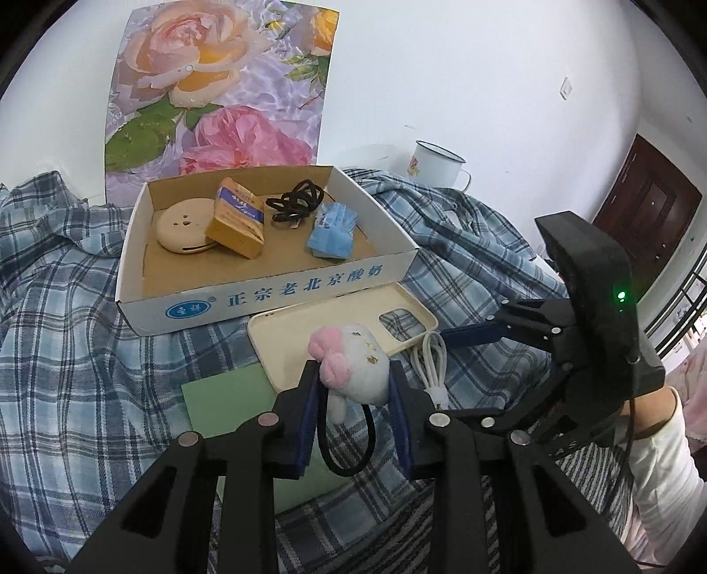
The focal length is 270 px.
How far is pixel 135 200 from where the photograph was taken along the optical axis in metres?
0.24

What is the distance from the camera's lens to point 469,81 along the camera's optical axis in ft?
1.45

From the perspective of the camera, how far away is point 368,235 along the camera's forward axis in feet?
0.95

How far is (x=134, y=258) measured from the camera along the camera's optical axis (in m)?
0.17

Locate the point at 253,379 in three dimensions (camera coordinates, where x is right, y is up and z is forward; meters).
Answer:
(-0.064, -0.053, 0.161)

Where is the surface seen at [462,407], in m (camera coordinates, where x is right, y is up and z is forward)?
(0.085, -0.086, 0.188)

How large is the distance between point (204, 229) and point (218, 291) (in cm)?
10.3

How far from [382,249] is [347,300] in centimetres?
7.3

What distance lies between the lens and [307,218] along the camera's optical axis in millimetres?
292

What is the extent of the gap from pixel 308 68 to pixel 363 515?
45.6 cm

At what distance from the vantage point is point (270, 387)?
16.1 cm

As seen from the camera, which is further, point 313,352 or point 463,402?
point 463,402

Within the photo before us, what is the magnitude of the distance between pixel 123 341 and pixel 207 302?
8.1 cm

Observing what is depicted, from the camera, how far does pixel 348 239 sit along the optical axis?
235mm

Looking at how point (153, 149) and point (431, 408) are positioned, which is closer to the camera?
point (431, 408)

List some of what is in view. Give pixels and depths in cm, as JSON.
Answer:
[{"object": "floral poster", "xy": [221, 88], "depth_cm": 22.8}, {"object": "white enamel mug", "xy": [435, 166], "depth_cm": 44.0}, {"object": "pink bow", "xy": [335, 367], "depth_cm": 10.4}, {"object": "round beige case", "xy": [186, 225], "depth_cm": 21.5}, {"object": "green card", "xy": [230, 402], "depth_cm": 14.5}]

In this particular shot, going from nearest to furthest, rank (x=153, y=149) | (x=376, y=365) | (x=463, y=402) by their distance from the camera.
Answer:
(x=376, y=365) → (x=463, y=402) → (x=153, y=149)

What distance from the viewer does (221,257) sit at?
0.724 feet
